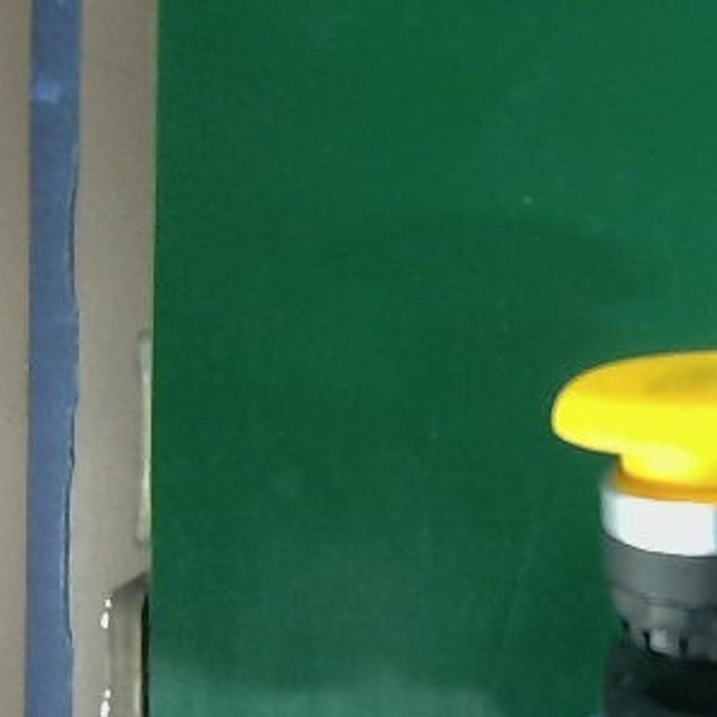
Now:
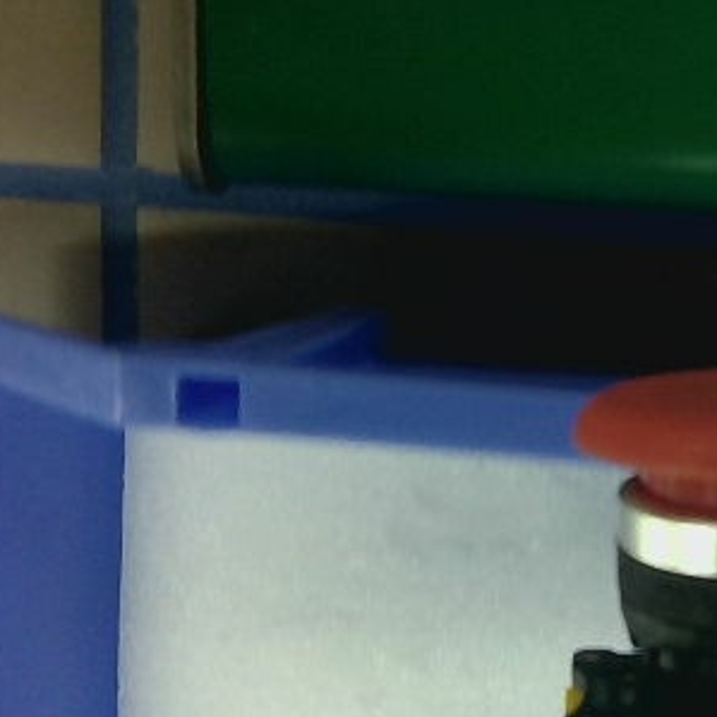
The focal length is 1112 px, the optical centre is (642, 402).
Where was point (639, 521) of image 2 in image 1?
moved
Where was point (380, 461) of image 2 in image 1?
out of view
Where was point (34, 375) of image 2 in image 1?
out of view
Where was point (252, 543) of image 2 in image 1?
out of view
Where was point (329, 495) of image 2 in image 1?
out of view
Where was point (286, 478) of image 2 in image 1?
out of view
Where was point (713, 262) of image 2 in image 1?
out of view
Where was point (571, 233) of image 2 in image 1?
out of view
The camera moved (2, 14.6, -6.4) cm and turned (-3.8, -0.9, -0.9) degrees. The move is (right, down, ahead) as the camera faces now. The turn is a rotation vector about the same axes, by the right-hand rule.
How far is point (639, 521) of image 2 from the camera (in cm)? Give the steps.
Same point in image 1: it moved, so can't triangulate
Depth ≈ 12.8 cm
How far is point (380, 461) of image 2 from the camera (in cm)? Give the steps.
Same point in image 1: out of view, so can't triangulate
Depth ≈ 30.2 cm
